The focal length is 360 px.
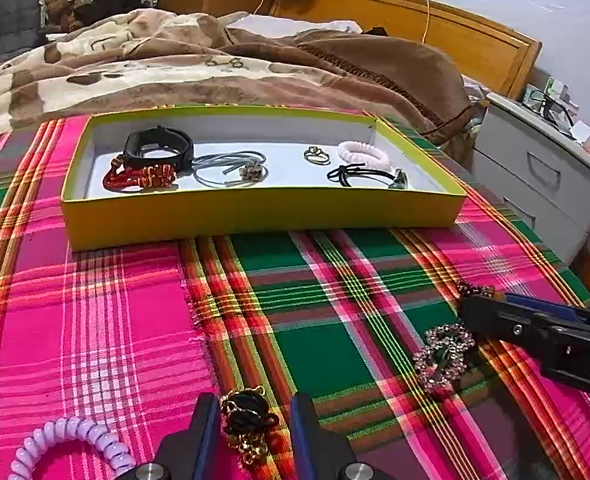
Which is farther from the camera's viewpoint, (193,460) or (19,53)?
(19,53)

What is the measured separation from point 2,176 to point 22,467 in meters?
0.259

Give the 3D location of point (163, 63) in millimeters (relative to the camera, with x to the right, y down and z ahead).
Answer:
(-340, -502, 869)

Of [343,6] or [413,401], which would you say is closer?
[413,401]

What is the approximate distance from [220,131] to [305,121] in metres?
0.085

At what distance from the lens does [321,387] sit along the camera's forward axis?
0.145m

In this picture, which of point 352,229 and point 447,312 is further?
point 352,229

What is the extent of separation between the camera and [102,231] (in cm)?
17.8

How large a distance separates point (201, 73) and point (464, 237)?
2.236 feet

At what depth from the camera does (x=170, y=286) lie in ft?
0.568

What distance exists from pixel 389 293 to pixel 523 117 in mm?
842

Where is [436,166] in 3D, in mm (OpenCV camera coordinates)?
(125, -69, 301)

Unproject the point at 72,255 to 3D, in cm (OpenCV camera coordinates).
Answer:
(-12.5, 0.4, 17.7)

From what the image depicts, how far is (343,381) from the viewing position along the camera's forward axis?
0.149 m

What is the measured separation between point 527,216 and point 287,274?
87.8 cm

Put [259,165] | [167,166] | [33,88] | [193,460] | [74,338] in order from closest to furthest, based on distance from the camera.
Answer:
[193,460] < [74,338] < [167,166] < [259,165] < [33,88]

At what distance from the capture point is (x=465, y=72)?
115.8 cm

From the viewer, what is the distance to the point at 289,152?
0.328 metres

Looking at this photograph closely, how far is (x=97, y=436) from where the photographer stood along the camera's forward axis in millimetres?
100

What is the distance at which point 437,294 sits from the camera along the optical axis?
212mm

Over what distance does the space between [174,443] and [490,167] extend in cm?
99.7

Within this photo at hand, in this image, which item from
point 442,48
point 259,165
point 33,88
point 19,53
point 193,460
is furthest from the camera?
point 19,53

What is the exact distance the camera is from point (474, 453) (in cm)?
12.9
